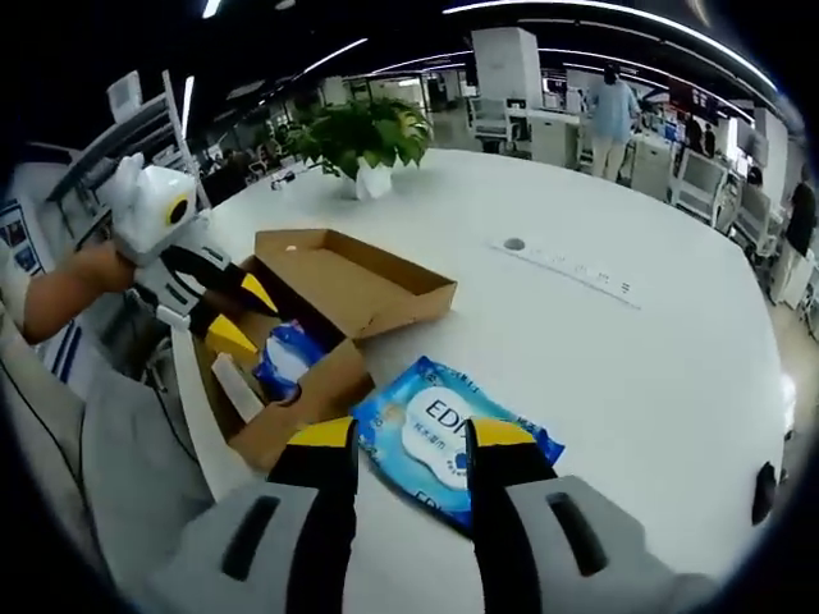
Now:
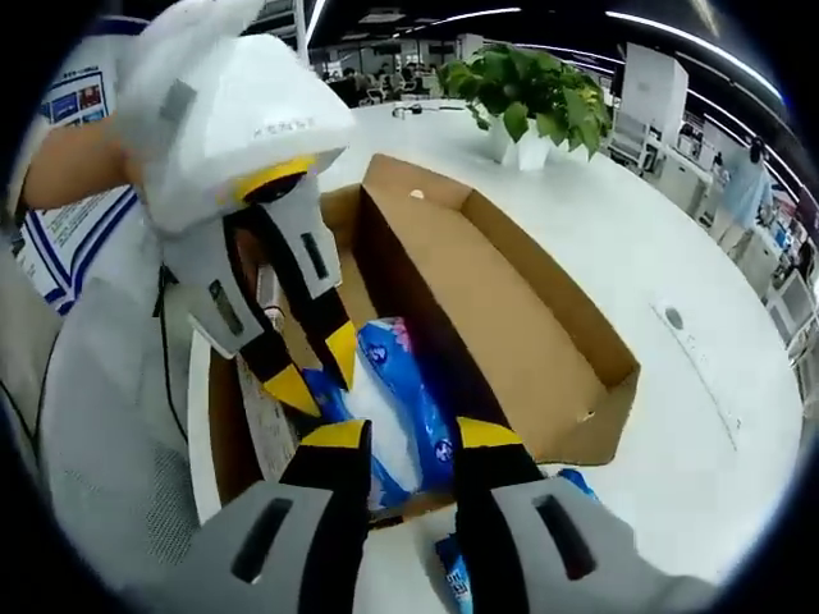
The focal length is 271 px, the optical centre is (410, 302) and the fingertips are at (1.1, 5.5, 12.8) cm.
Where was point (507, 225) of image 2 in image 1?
[355, 244]
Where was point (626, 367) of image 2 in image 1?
[440, 284]
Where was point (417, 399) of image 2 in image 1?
[311, 351]
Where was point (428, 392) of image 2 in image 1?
[316, 346]
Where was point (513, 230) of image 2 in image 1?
[359, 245]
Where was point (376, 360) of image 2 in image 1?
[285, 338]
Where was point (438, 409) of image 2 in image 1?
[321, 351]
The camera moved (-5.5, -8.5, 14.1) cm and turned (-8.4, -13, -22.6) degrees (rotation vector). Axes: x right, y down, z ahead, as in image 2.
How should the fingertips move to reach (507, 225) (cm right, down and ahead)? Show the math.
Same point in image 1: (355, 244)
Lens distortion: too large to triangulate
Depth ≈ 29.0 cm
Right of the camera ≈ 11.2 cm
Down from the camera ≈ -8.9 cm
From the fingertips = (right, down, depth) - fingertips = (11.2, -8.9, 29.0) - (1.1, 5.5, 12.8) = (10.1, -14.4, 16.2) cm
Between the fingers? no
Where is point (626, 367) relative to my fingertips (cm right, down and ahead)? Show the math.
Same point in image 1: (440, 284)
Lens distortion: too large to triangulate
Depth ≈ 17.2 cm
Right of the camera ≈ 18.5 cm
Down from the camera ≈ 5.6 cm
From the fingertips = (right, down, depth) - fingertips = (18.5, 5.6, 17.2) - (1.1, 5.5, 12.8) = (17.4, 0.1, 4.4) cm
Between the fingers? no
